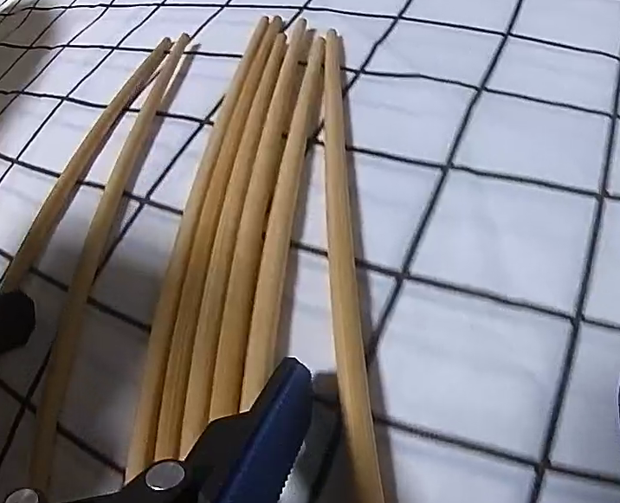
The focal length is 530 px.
point column 384, row 58 depth value - 19.5 centimetres
point column 417, row 370 observed depth - 12.4 centimetres
farther item, point column 463, row 8 vs point column 181, row 451 - point column 463, row 8
depth reading for point column 370, row 378 - 12.7 centimetres
real distance point column 417, row 370 to point column 384, row 58 - 12.5 centimetres
